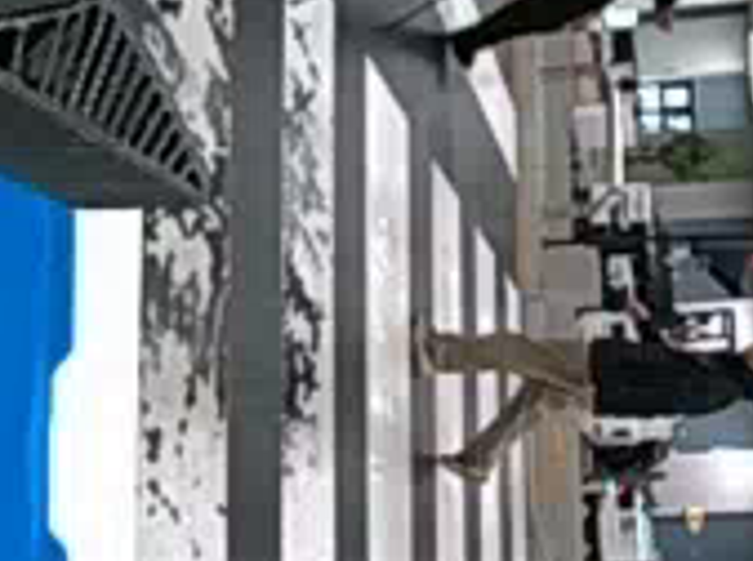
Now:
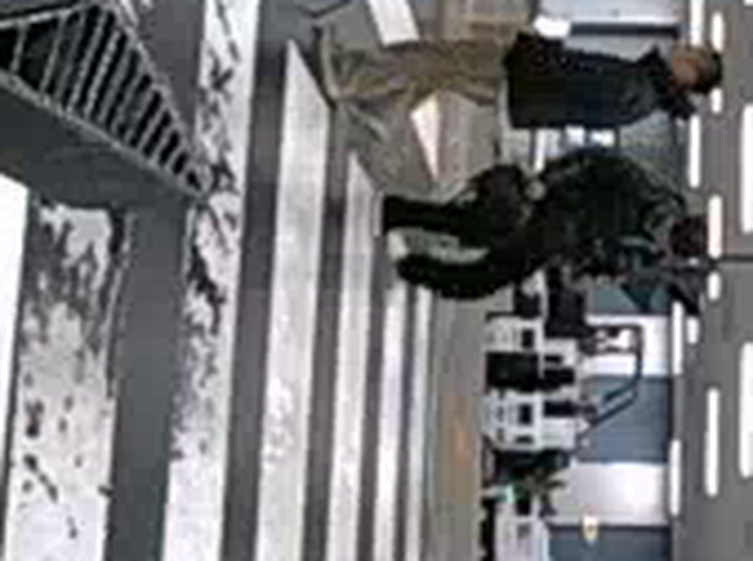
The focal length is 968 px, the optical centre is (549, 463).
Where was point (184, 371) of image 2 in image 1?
[289, 389]
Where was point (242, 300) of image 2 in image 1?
[339, 316]
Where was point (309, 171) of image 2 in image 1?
[394, 184]
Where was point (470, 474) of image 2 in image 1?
[570, 472]
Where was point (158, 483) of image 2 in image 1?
[272, 499]
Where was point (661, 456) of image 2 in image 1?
out of view
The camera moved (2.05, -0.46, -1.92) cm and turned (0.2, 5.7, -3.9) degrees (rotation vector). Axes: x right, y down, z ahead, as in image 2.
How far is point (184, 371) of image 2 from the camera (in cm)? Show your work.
Same point in image 1: (289, 389)
Lens distortion: small
Corrected for the turn = (289, 389) rotated by (-0.2, -5.7, 3.9) degrees = (189, 369)
Disparity in x = 189 - 184 = 5 px, too small to triangulate
Depth ≈ 268.1 cm
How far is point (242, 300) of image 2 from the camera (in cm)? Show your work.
Same point in image 1: (339, 316)
Lens distortion: small
Corrected for the turn = (339, 316) rotated by (-0.2, -5.7, 3.9) degrees = (247, 298)
Disparity in x = 247 - 242 = 5 px, too small to triangulate
Depth ≈ 310.8 cm
